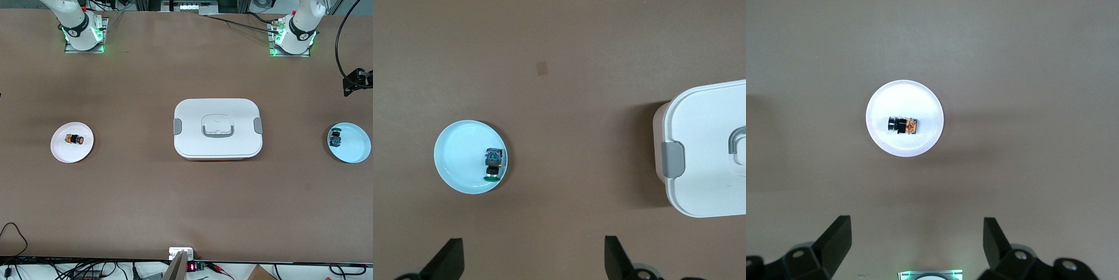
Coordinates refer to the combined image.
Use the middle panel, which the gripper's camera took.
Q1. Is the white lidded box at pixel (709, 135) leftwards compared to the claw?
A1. no

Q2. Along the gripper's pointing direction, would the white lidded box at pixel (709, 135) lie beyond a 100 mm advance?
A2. yes

